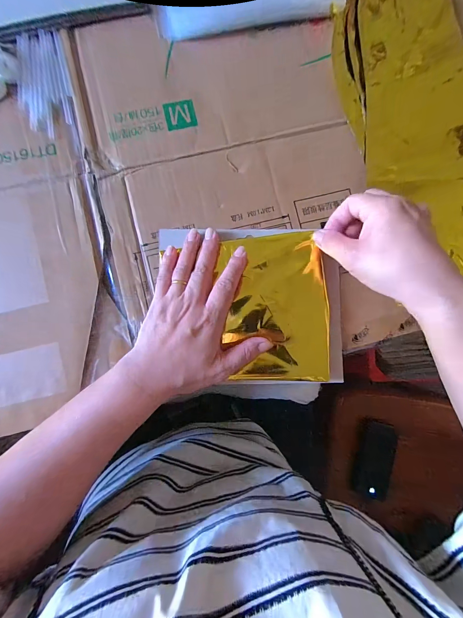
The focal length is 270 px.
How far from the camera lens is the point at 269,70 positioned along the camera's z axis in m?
0.309

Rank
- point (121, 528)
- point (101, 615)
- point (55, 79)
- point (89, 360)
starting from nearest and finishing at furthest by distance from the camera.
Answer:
1. point (101, 615)
2. point (121, 528)
3. point (89, 360)
4. point (55, 79)

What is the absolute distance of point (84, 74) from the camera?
30.6 centimetres

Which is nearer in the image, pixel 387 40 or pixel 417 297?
pixel 417 297

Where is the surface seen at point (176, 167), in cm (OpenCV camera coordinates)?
(-6.0, -15.4, 29.5)

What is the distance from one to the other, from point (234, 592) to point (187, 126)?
0.403 metres

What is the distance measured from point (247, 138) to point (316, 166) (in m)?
0.082

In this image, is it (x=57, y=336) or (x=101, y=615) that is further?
(x=57, y=336)

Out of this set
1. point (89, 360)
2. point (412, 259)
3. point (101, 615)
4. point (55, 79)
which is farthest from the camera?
point (55, 79)

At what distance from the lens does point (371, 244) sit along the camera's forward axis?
21.7 cm

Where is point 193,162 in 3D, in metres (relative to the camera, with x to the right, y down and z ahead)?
(-0.041, -0.160, 0.297)

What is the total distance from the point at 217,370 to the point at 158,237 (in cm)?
15.4

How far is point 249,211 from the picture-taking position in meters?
0.295

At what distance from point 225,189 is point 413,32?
0.286m

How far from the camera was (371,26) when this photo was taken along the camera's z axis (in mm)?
314

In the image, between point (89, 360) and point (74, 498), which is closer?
point (74, 498)

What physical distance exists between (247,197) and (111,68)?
213mm

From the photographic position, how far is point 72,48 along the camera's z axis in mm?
309

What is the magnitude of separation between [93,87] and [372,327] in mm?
409

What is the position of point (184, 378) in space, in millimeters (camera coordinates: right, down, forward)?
(-41, 61, 236)

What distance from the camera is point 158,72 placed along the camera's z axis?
30.8cm

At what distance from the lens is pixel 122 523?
0.748ft

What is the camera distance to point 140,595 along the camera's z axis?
0.159 meters
